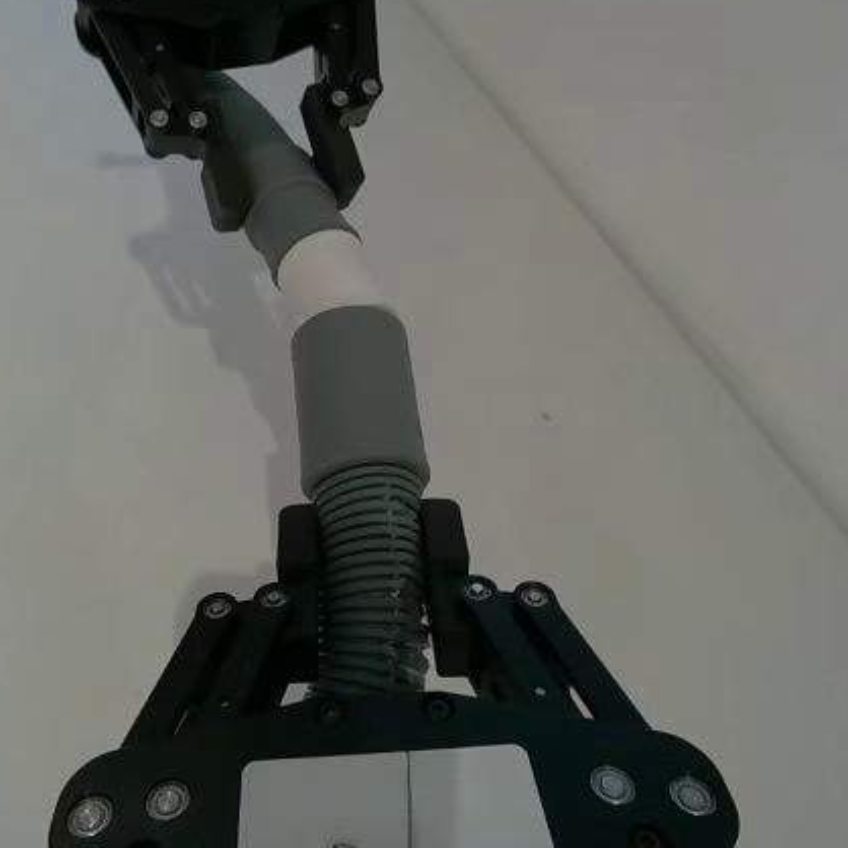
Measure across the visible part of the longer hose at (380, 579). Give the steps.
Physical span: about 1.9 cm
Opposite edges: (326, 580), (423, 579)
Span in the image = sqrt((423 - 326)^2 + (580 - 579)^2) = 97 px
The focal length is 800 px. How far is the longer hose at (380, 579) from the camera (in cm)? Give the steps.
Distance from the camera = focal length * physical span / span in the image = 800 * 1.9 / 97 = 15.7 cm
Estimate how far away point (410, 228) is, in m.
0.499
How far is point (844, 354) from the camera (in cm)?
47.6
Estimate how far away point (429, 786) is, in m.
0.106
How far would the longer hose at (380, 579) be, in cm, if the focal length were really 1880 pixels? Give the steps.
Distance from the camera = focal length * physical span / span in the image = 1880 * 1.9 / 97 = 36.8 cm
